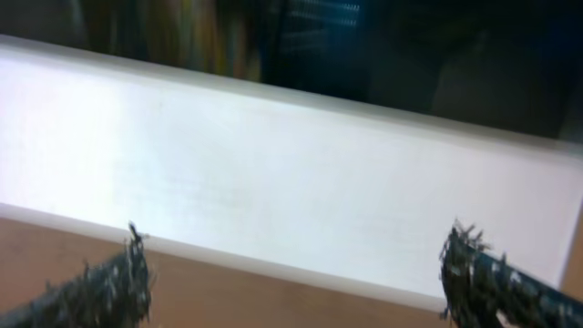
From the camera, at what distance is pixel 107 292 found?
0.247ft

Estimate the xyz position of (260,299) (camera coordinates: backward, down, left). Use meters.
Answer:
(-0.504, 0.234, 0.048)

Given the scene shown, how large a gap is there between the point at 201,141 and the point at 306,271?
355mm

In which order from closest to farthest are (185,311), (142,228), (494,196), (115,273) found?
(115,273) → (185,311) → (494,196) → (142,228)

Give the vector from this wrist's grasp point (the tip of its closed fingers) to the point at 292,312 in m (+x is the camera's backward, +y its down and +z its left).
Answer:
(-0.391, 0.212, -0.007)

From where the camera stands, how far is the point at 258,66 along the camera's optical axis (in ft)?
2.161

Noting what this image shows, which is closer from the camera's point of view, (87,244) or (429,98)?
(87,244)

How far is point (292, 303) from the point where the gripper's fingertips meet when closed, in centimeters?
46.4

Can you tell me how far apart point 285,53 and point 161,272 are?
1.670 ft

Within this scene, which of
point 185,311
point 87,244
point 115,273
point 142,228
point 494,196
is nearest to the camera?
point 115,273

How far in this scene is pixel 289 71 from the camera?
26.01 inches

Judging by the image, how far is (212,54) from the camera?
0.654 meters

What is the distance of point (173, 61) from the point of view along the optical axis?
2.157ft

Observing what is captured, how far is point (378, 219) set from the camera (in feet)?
2.078

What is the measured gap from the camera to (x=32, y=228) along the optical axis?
59.4 cm

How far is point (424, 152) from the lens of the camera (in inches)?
24.01

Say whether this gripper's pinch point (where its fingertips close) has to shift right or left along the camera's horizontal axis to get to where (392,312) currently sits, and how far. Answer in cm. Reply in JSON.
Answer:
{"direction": "right", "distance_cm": 18.9}

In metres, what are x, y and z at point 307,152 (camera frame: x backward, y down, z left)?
(-0.622, -0.021, -0.039)

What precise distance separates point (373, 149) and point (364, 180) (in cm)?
6.8

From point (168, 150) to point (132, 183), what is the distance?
0.114 meters

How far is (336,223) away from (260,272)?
190mm

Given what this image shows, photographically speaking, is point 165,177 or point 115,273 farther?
point 165,177

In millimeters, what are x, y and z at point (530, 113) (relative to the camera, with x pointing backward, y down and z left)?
(-655, -110, -541)

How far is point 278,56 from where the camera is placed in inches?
25.84

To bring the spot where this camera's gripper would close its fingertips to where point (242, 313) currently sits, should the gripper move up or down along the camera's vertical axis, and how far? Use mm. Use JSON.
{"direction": "down", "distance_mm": 201}

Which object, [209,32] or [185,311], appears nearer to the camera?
[185,311]

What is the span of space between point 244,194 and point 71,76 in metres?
0.452
